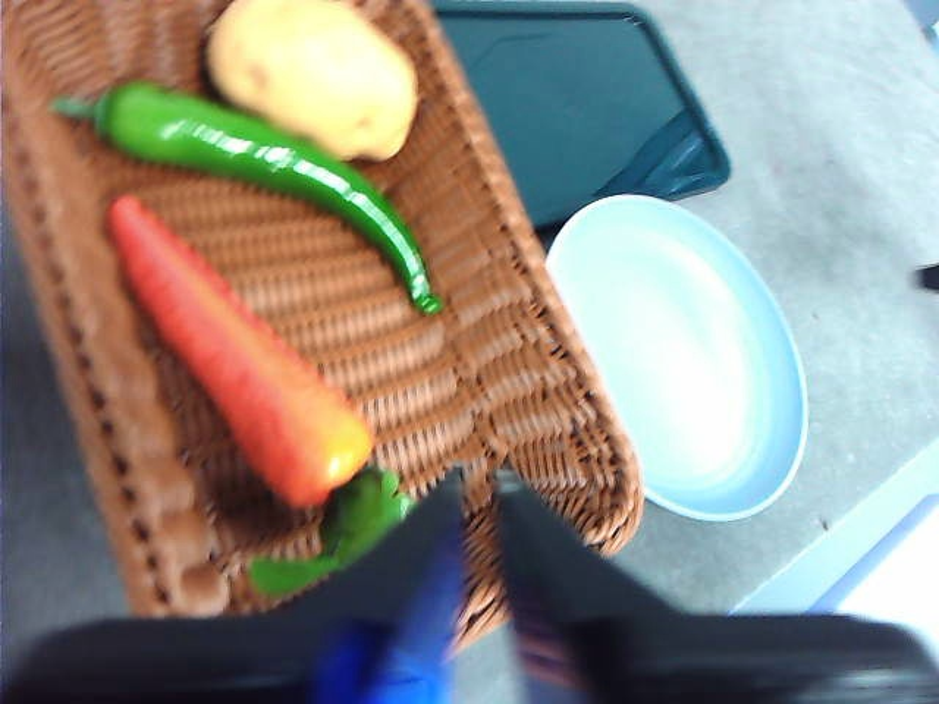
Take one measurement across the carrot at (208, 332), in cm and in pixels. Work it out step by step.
Actual span ≈ 13.5 cm
Opposite edges: (109, 224), (346, 483)
Apparent span = sqrt((346 - 109)^2 + (483 - 224)^2) = 351 px
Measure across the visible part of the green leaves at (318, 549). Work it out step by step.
Actual span ≈ 6.0 cm
Opposite edges: (263, 596), (398, 483)
Apparent span = sqrt((398 - 263)^2 + (596 - 483)^2) = 176 px
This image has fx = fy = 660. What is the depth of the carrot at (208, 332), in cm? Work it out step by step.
Depth = focal length * actual span / apparent span = 660 * 13.5 / 351 = 25.4 cm
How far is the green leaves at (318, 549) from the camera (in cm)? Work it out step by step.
Depth = focal length * actual span / apparent span = 660 * 6.0 / 176 = 22.5 cm
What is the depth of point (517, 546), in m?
0.104
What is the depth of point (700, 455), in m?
0.396
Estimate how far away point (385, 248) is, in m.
0.317
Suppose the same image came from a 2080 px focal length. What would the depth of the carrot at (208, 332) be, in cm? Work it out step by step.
Depth = focal length * actual span / apparent span = 2080 * 13.5 / 351 = 80.0 cm
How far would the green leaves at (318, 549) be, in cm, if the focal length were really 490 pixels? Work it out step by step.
Depth = focal length * actual span / apparent span = 490 * 6.0 / 176 = 16.7 cm
